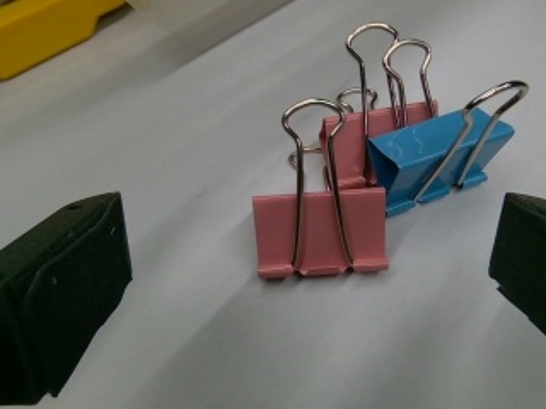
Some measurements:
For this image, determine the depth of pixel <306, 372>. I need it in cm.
10.8 cm
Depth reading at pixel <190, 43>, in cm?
19.5 cm
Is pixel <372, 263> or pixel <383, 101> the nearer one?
pixel <372, 263>
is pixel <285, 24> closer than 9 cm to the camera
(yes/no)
no
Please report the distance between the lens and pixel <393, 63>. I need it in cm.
17.6 cm
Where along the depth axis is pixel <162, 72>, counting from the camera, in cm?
18.4 cm
